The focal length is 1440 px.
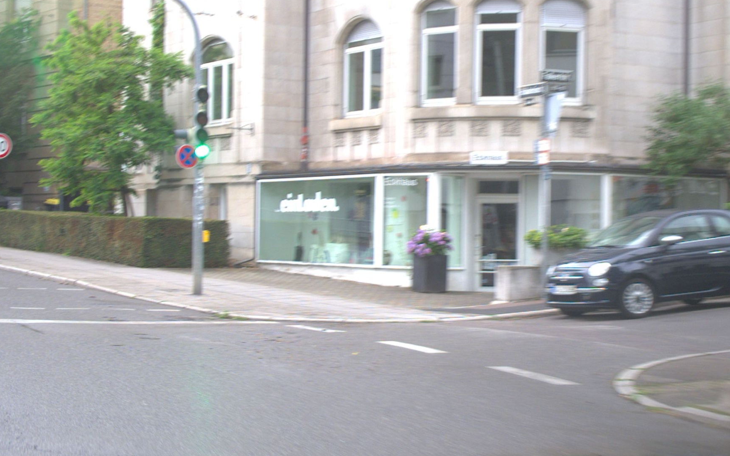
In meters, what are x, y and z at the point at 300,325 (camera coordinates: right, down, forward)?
(-0.94, 1.41, 20.97)

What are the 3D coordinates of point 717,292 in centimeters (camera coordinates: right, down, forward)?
(503, 92, 2064)

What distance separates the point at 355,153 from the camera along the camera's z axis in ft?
105

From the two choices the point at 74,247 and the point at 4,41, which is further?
the point at 4,41

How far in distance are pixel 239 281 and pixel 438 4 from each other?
692 cm

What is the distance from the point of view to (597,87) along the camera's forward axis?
28066 millimetres

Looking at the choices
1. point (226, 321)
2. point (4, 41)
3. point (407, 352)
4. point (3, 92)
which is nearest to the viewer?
point (407, 352)

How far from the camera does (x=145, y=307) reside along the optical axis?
24.0 m

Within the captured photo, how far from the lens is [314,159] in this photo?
1300 inches

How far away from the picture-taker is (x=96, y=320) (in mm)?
20900

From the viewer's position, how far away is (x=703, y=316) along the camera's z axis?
21194mm

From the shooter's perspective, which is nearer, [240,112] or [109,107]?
[240,112]

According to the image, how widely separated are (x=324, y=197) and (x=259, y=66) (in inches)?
135

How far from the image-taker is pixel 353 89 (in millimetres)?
32120

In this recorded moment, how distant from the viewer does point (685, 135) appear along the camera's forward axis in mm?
27252

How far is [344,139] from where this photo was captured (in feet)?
105

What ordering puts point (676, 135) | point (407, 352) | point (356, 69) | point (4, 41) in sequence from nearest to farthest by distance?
point (407, 352), point (676, 135), point (356, 69), point (4, 41)

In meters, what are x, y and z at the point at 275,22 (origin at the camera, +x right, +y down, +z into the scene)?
(-2.04, -4.64, 32.71)

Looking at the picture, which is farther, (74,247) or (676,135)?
(74,247)

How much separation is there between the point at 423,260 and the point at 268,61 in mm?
8191

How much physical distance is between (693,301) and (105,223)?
17.7m

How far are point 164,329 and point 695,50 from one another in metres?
14.7

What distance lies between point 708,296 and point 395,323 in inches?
176
